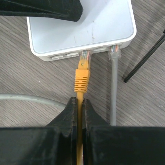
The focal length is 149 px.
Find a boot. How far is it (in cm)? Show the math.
Location: (82, 81)
Opposite edges: (81, 91), (83, 69)
Apparent span = sqrt((83 - 81)^2 + (91 - 69)^2) = 22 px
Actual span ≈ 2.0 cm
Distance = focal length * actual span / apparent span = 149 * 2.0 / 22 = 13.5 cm
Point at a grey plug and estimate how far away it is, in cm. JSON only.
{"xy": [114, 51], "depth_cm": 14.7}
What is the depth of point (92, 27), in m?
0.139
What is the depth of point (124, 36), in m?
0.138
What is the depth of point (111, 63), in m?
0.167
